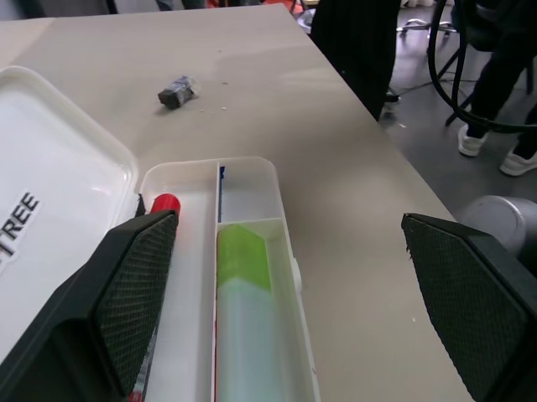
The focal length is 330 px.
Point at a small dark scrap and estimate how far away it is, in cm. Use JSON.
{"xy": [175, 90], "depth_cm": 31.7}
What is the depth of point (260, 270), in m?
0.176
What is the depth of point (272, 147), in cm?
27.1
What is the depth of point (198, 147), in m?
0.273
